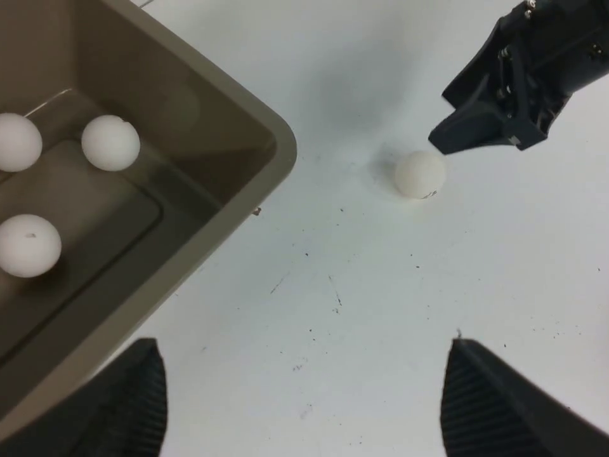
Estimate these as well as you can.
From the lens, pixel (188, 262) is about 326 mm away.
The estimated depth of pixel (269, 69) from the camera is 526 mm.
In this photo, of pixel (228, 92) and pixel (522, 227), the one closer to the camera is pixel (228, 92).
